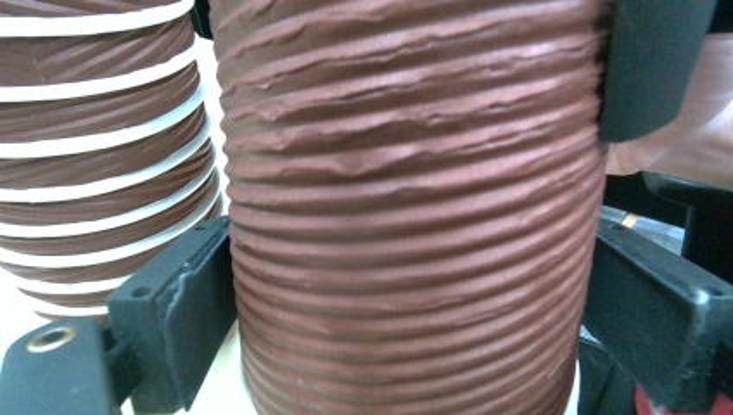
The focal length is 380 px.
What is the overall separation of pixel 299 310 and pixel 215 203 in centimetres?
11.9

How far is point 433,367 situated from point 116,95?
109 millimetres

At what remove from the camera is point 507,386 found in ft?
0.206

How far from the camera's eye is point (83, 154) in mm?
108

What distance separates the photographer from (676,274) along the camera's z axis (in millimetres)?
62

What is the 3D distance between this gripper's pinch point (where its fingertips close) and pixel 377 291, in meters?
0.059

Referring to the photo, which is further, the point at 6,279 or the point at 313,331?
the point at 6,279

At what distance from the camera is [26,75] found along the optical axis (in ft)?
0.297

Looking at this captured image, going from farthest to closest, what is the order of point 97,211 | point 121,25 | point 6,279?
point 6,279, point 97,211, point 121,25

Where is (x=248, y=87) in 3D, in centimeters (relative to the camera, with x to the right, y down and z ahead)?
(-1.8, -1.8, 5.7)

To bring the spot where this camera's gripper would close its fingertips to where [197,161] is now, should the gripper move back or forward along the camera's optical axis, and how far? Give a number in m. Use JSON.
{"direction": "forward", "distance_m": 0.032}

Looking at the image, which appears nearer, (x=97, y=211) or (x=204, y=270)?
(x=204, y=270)

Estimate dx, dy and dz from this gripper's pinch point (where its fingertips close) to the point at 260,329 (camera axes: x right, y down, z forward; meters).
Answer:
(-0.029, 0.015, -0.044)

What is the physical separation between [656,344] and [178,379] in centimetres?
8.4

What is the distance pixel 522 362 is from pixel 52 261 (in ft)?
0.473

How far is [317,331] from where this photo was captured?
0.061 m

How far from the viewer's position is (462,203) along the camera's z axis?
0.052 meters

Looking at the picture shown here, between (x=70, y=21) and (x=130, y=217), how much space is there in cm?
6.0

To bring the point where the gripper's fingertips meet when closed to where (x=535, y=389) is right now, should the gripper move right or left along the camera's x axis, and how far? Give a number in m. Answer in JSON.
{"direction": "right", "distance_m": 0.020}

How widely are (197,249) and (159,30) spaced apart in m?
0.074

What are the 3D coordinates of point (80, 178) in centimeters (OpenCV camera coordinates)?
(-8.5, -0.9, 11.0)

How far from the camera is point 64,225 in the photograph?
117 mm

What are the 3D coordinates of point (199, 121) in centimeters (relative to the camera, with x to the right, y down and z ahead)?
(-6.3, -3.3, 14.2)

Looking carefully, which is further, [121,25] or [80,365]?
[121,25]

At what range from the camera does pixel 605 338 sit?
0.077 metres

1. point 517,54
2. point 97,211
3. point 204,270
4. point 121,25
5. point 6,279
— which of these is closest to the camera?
point 517,54

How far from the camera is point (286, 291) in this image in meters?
0.062
